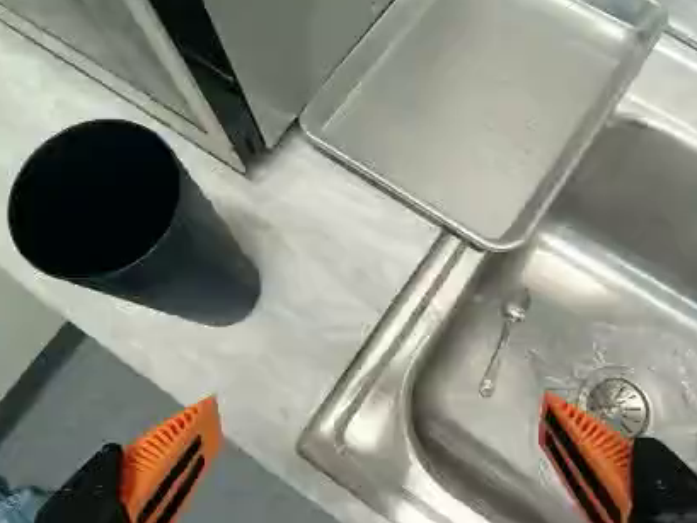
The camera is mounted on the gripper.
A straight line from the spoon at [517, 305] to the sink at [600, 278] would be 12.5cm long.
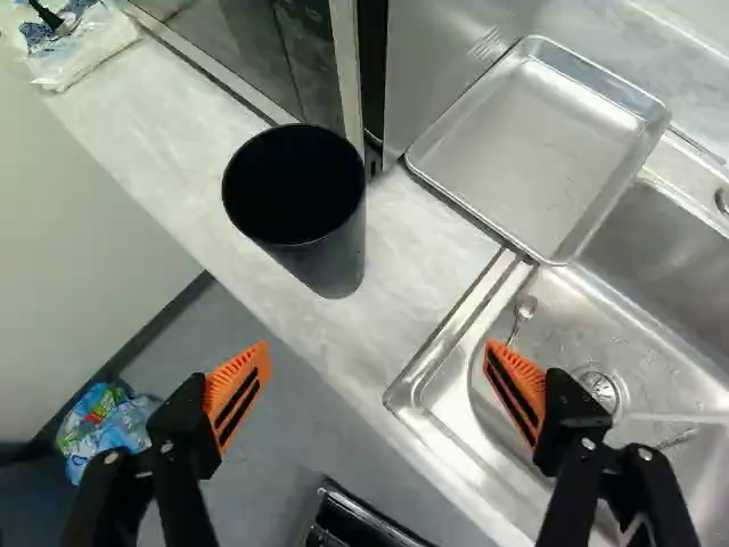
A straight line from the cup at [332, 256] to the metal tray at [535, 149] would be 35.7cm long.
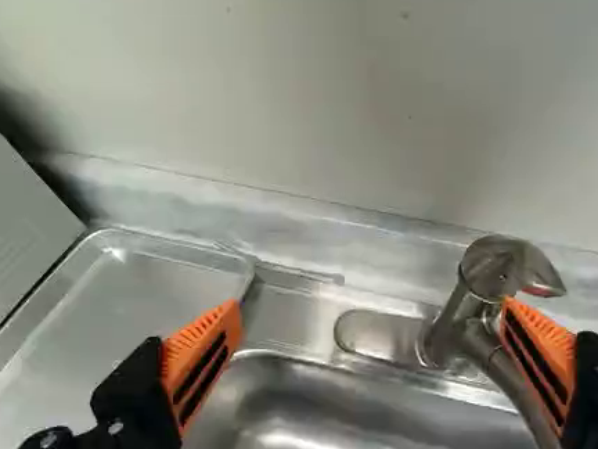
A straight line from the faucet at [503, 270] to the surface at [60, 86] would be 46.9cm long.
